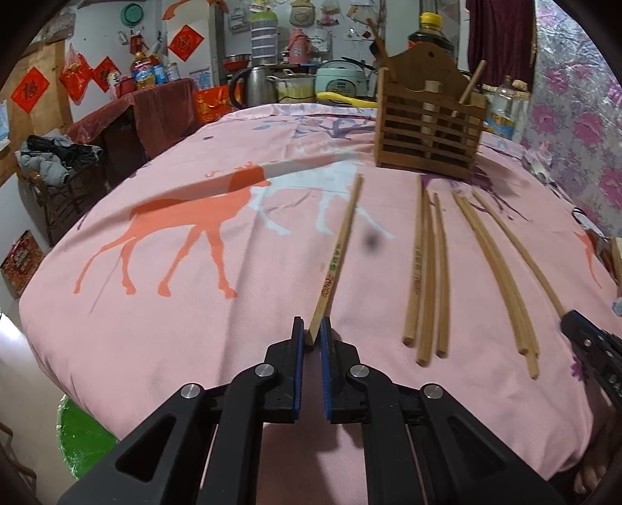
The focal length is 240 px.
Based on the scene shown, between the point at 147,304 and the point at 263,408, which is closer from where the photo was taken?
the point at 263,408

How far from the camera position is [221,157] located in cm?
31.7

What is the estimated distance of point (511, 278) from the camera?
5.98 inches

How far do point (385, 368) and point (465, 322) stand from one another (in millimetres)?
66

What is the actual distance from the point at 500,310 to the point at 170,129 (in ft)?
6.72

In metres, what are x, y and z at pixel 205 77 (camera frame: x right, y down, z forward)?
(-1.044, -1.815, 1.617)

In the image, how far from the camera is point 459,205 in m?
0.23

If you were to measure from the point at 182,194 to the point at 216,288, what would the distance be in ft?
0.48

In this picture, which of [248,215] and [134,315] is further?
[248,215]

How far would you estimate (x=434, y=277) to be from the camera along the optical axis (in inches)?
6.16

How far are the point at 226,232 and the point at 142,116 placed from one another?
5.396 ft

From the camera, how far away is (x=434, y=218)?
20.9 cm

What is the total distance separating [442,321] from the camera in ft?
0.43

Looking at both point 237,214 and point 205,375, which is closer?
point 205,375

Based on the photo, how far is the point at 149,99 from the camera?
1031 millimetres

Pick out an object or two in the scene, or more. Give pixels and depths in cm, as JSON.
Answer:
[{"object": "tabletop", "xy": [156, 311], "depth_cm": 13.3}, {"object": "printed chopstick", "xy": [339, 256], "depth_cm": 17.1}, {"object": "wooden holder", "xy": [428, 128], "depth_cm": 24.5}]

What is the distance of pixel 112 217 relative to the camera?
0.20 meters

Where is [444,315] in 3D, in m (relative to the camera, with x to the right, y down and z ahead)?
(0.084, 0.033, 0.134)
